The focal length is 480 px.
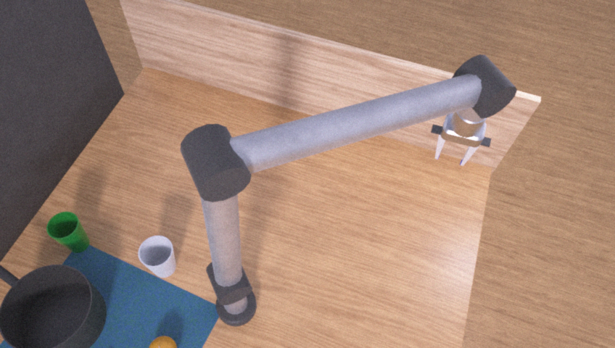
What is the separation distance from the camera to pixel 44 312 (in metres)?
1.184

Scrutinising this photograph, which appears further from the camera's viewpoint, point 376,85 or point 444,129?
point 376,85

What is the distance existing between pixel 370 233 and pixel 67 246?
2.601 feet

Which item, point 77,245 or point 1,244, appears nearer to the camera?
point 77,245

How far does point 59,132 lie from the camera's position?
5.154 feet

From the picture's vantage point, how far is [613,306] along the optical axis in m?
1.886

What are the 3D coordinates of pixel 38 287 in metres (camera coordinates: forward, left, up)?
(1.176, 0.656, -0.277)

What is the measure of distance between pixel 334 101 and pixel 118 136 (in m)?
0.671

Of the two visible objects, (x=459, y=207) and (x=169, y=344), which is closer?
(x=169, y=344)

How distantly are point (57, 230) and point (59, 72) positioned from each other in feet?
1.770

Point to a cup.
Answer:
(157, 255)

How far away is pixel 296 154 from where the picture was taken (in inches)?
27.57

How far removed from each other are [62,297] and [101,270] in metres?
0.107

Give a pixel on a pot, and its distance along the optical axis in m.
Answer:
[51,309], 1.188 m

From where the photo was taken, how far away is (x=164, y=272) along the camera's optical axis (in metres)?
1.207

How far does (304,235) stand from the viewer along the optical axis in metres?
1.323

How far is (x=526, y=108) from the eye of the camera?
1.235m

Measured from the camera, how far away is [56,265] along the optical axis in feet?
3.718

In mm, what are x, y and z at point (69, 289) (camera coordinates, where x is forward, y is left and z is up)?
(1216, 600, -292)
